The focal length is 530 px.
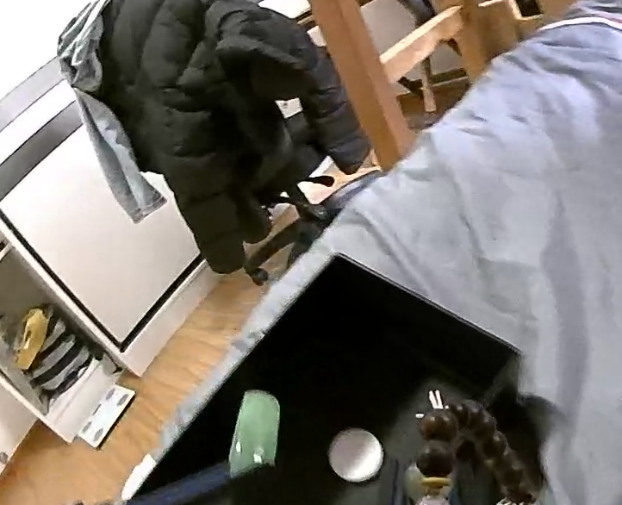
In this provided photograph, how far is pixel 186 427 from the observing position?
253 mm

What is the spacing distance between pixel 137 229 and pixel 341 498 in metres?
1.919

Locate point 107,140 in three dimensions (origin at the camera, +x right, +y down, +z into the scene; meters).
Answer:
(-0.571, -0.322, 1.385)

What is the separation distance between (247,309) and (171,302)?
40.3 cm

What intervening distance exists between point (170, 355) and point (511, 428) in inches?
72.57

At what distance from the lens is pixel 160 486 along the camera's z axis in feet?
0.813

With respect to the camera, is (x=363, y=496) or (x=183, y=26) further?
(x=183, y=26)

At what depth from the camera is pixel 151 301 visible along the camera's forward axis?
208.0cm

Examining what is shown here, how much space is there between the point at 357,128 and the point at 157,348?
3.808 feet

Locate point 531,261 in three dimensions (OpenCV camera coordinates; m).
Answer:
(0.134, 0.003, 0.307)

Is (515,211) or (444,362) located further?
(515,211)

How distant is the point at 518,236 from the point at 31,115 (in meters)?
1.962

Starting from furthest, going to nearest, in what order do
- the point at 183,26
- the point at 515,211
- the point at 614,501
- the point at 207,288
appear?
the point at 207,288, the point at 183,26, the point at 515,211, the point at 614,501

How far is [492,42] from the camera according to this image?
780 mm

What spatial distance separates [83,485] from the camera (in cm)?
162.3

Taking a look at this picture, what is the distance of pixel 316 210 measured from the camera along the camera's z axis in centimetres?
169.0

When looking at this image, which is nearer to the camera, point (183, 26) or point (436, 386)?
point (436, 386)

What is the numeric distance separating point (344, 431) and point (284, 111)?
126.2cm

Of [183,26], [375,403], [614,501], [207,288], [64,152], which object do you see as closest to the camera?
[614,501]

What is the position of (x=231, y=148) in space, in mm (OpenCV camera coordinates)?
(-214, -274, 1377)

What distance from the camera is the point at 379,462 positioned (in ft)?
0.899

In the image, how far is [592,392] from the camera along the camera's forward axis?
9.37 inches

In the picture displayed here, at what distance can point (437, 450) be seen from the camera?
0.339ft
